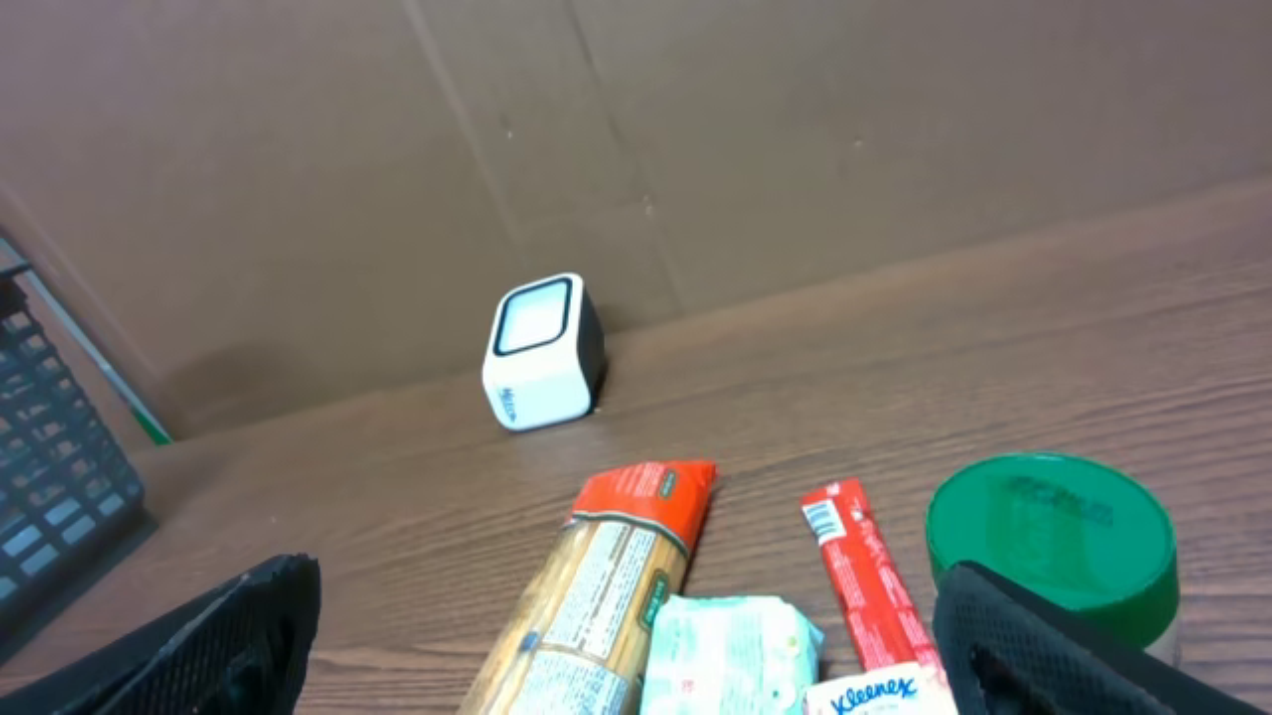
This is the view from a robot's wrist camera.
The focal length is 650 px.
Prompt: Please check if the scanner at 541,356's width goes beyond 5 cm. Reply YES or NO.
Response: YES.

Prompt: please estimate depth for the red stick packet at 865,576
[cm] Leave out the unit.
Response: 29.3

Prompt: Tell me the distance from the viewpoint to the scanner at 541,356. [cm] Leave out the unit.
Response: 53.3

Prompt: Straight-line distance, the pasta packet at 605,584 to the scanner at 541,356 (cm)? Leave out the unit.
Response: 25.4

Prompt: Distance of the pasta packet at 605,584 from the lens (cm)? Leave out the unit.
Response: 31.2

